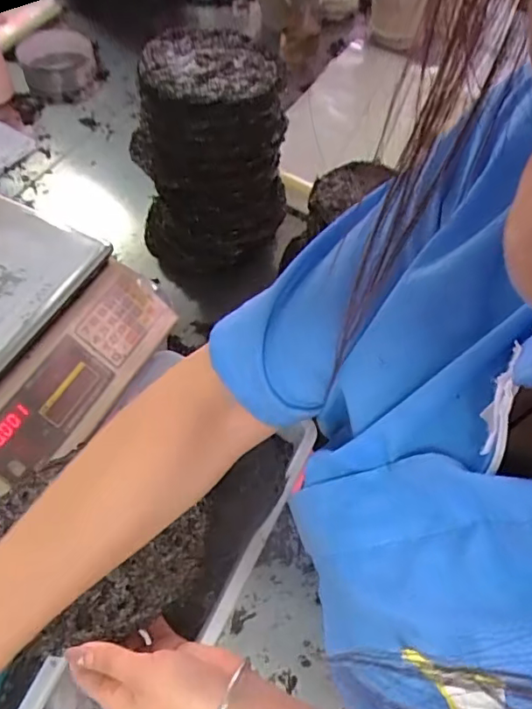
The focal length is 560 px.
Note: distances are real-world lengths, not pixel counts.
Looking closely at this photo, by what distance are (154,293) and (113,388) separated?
14.5cm

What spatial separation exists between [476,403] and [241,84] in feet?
2.346

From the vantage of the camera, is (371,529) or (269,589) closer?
(371,529)

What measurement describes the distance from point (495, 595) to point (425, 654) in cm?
4.9

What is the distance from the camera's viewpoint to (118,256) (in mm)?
1096

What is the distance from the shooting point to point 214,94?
78.1 cm

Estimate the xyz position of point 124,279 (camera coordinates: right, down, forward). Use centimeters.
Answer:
(-19.5, -10.3, 76.8)

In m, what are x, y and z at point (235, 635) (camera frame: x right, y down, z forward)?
(-0.042, 0.389, 0.770)

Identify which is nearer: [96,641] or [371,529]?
[371,529]

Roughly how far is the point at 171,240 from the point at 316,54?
0.918 meters

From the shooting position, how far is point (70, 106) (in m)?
1.246

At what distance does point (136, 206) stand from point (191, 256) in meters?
0.333

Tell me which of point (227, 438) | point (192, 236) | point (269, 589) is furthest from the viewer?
point (192, 236)

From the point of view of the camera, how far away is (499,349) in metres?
0.239

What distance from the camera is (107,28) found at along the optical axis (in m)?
1.375

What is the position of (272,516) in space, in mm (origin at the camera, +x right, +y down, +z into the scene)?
(9, 216, 741)

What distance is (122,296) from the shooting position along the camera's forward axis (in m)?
0.761

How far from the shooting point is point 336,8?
166.7 centimetres

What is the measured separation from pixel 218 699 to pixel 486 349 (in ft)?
0.972

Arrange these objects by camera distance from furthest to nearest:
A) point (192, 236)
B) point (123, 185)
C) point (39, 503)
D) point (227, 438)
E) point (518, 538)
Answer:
point (123, 185)
point (192, 236)
point (227, 438)
point (39, 503)
point (518, 538)

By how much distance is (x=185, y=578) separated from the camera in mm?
454

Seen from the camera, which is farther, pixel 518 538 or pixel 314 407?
pixel 314 407

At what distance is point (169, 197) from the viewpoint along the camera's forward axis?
932 millimetres
